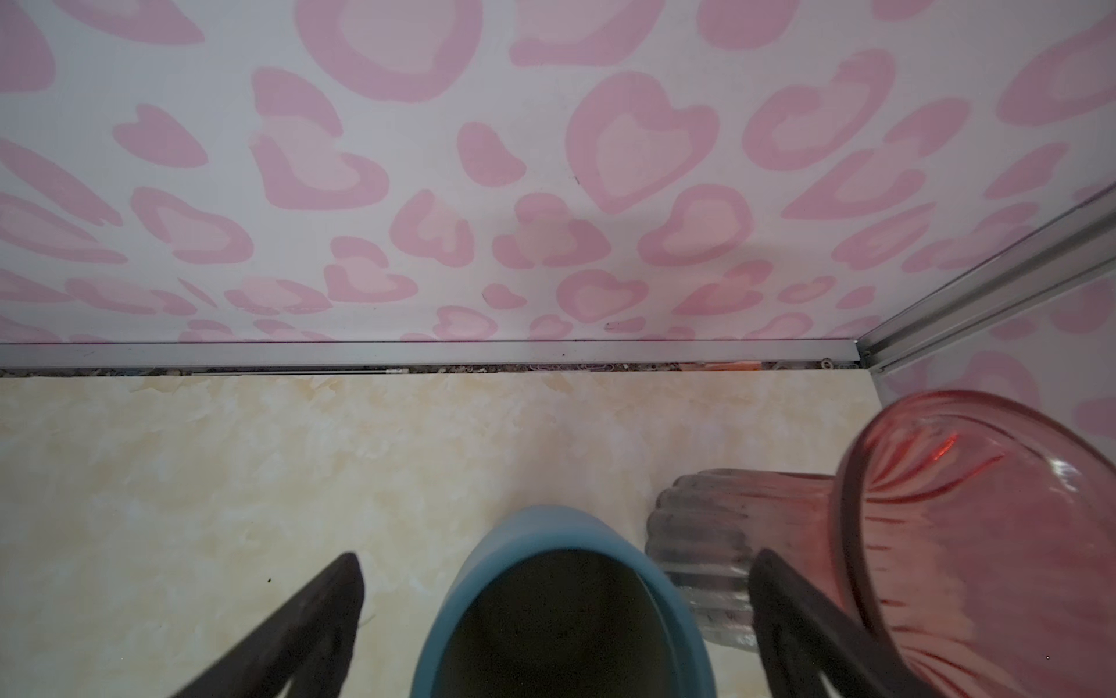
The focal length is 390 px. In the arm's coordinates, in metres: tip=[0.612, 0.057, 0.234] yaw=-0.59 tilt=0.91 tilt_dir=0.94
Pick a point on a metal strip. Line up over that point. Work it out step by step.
Metal strip: at (421, 351)
Going straight down, the gripper lands at: (537, 557)
Error right in the image ≈ -0.108 m
Error up in the image ≈ 0.159 m
Image right, in the arm's axes = (cos(yaw), sin(yaw)) = (cos(-0.59), sin(-0.59)) = (0.831, -0.556)
Image up, in the arm's axes = (-sin(yaw), cos(yaw)) = (0.556, 0.831)
Move = error right × image right + error up × image up = -0.108 × (0.831, -0.556) + 0.159 × (0.556, 0.831) = (-0.001, 0.192) m
Target = tip + move = (0.612, 0.057) + (-0.001, 0.192) = (0.611, 0.249) m
Distance to move = √((-0.001)² + 0.192²) = 0.192 m
Lined up before the move (within 0.02 m)? 0.192 ≥ 0.02, so no
